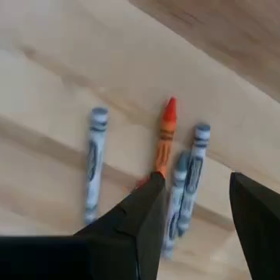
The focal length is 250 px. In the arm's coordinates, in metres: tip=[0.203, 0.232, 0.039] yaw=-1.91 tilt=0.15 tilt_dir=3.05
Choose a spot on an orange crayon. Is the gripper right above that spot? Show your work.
Orange crayon: at (166, 136)
Spot straight below the gripper: (192, 130)
Offset right in the picture ≈ -0.015 m
Offset up in the picture ≈ -0.001 m
Picture right, in the arm's axes = (cos(yaw), sin(yaw)) = (cos(-1.91), sin(-1.91)) = (-0.333, -0.943)
Picture up, in the arm's axes = (-sin(yaw), cos(yaw)) = (0.943, -0.333)
Move = offset right × picture right + offset up × picture up = -0.015 × (-0.333, -0.943) + (-0.001) × (0.943, -0.333) = (0.004, 0.014) m
Goal = tip + move = (0.203, 0.232) + (0.004, 0.014) = (0.207, 0.246) m
Length of the move = √(0.004² + 0.014²) = 0.015 m
Lined up (within 0.02 m)? 0.015 < 0.02, so yes
